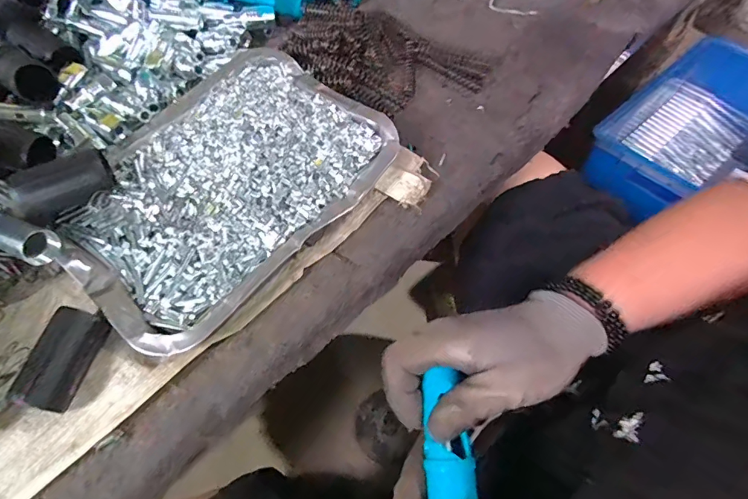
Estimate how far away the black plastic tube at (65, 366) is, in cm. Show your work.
Opposite edges: (87, 312), (33, 407)
Physical size ≈ 7.0 cm
Size in the image = √((87 − 33)² + (407 − 312)²) = 109 px
Focal length ≈ 440 px
Distance = focal length × physical size / size in the image = 440 × 7.0 / 109 = 28.3 cm
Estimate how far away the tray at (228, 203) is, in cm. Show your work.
Opposite edges: (118, 334), (370, 108)
Physical size ≈ 26.9 cm
Size in the image = √((370 − 118)² + (334 − 108)²) = 338 px
Distance = focal length × physical size / size in the image = 440 × 26.9 / 338 = 35.0 cm
